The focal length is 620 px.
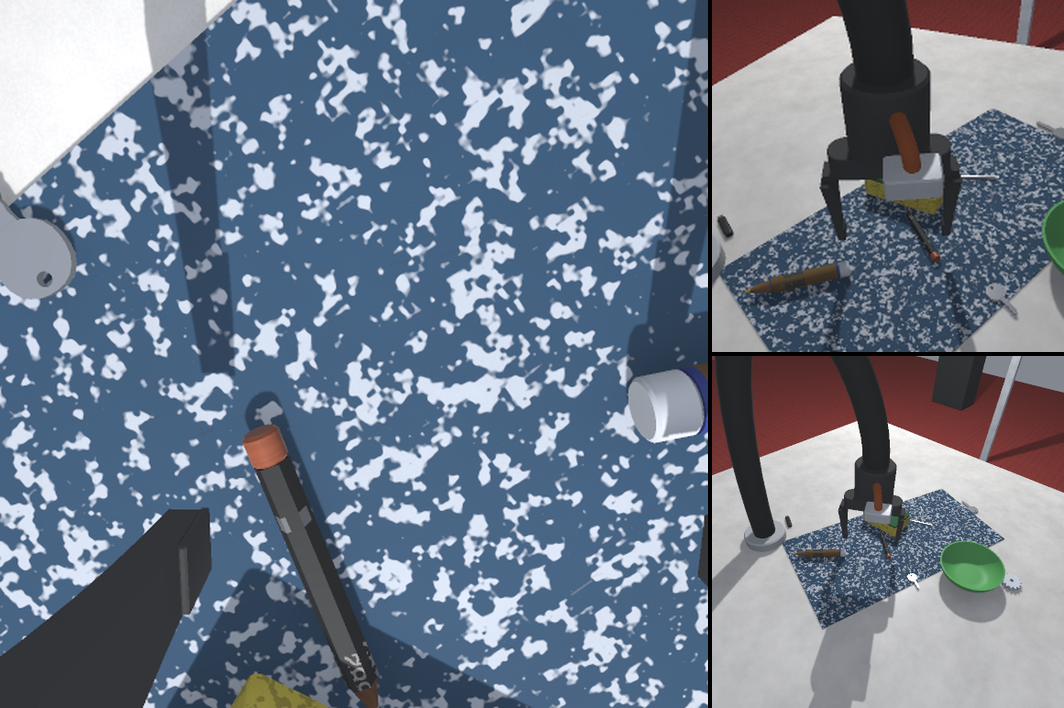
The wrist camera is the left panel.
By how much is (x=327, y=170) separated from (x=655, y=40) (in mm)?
85

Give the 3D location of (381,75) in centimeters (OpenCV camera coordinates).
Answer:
(0.7, -6.8, 15.1)

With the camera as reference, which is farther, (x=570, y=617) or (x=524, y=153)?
(x=570, y=617)

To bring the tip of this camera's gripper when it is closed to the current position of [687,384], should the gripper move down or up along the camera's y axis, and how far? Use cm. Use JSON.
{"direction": "up", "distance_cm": 3.3}

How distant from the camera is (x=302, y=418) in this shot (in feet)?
0.55

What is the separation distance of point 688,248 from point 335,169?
9.2 centimetres

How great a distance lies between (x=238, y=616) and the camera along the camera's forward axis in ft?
0.58

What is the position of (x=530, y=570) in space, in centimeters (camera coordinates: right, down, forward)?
(5.0, 6.1, 17.5)

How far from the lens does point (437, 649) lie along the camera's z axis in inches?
7.04

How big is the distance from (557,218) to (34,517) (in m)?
0.16

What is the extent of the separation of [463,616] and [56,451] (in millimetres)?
123

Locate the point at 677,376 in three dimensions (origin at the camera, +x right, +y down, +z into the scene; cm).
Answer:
(8.0, 0.5, 15.3)

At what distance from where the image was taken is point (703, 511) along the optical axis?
172 mm

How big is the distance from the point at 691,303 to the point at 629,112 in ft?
0.17

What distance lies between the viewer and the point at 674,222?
157 mm

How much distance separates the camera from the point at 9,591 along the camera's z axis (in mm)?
175

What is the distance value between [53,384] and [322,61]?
4.24 inches

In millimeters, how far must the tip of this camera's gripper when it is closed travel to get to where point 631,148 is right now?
105

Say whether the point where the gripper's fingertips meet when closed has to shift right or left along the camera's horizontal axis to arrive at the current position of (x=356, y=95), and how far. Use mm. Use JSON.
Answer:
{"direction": "left", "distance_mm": 21}

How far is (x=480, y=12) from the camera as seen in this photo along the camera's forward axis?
14.8 centimetres

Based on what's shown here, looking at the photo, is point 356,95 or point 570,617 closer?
point 356,95

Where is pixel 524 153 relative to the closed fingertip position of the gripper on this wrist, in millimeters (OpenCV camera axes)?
(21, -90, 21)

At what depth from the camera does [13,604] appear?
0.18 metres

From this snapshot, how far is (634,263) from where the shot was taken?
0.16 m
